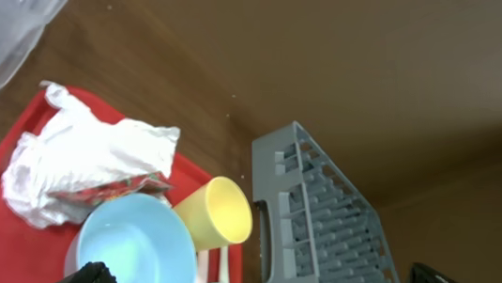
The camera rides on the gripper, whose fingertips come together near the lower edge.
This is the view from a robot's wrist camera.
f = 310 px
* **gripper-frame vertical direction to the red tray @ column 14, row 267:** down
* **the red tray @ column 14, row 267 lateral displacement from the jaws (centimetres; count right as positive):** -18.5
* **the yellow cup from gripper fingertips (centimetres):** 26.8
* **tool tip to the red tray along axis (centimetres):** 10.0
